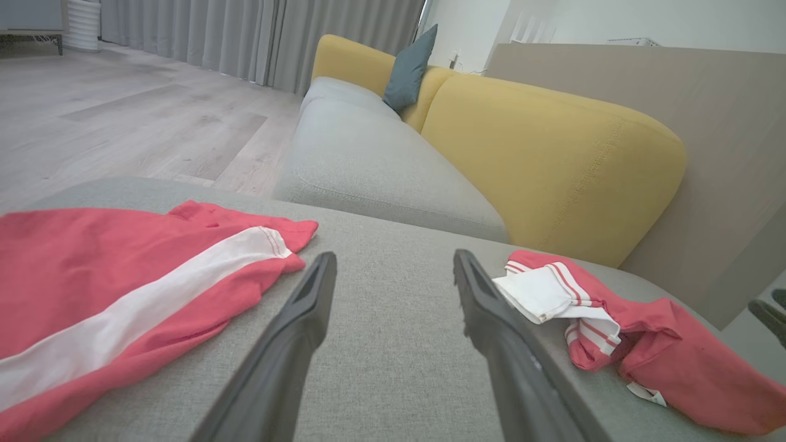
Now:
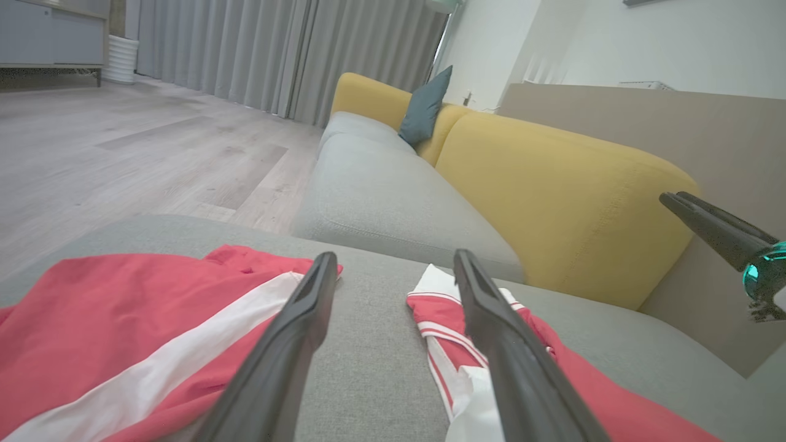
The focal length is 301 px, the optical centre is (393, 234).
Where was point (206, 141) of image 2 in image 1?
[179, 110]
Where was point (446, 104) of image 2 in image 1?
[431, 67]
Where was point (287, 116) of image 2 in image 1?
[266, 84]
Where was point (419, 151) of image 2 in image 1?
[403, 116]
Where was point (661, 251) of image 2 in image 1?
[643, 209]
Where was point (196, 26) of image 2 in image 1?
out of view
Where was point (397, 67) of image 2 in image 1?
[380, 28]
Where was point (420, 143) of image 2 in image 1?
[405, 108]
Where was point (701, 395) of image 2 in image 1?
hidden
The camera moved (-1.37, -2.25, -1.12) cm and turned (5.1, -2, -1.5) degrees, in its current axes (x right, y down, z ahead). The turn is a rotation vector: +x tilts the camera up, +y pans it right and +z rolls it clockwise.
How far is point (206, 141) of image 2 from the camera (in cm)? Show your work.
Same point in image 1: (179, 110)
Lens distortion: small
With the camera's turn undone = (179, 110) rotated by (-5.1, 2, 1.5) degrees = (204, 138)
Shift in y = 138 - 141 = -3 px, too small to triangulate
Depth by eye: about 181.3 cm
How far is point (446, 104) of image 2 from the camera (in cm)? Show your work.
Same point in image 1: (431, 67)
Lens distortion: small
With the camera's turn undone = (431, 67) rotated by (-5.1, 2, 1.5) degrees = (444, 101)
Shift in y = 101 - 104 = -3 px, too small to triangulate
Depth by eye: about 187.6 cm
